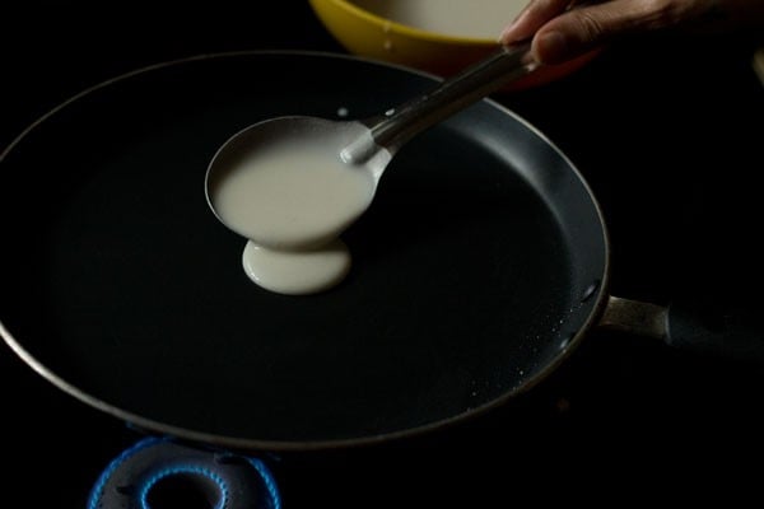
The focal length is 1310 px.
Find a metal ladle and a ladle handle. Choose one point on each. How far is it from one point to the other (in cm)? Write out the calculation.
Metal ladle: at (371, 134), depth ~ 65.6 cm
Ladle handle: at (453, 94), depth ~ 63.9 cm
Offset across the image ~ 4.4 cm
Depth offset = 65.6 - 63.9 = 1.7 cm
Total distance = sqrt(offset across the image**2 + depth offset**2) = sqrt(4.4**2 + 1.7**2) = 4.7 cm
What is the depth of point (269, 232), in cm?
62.3
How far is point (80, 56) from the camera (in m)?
0.74
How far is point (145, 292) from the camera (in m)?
0.61
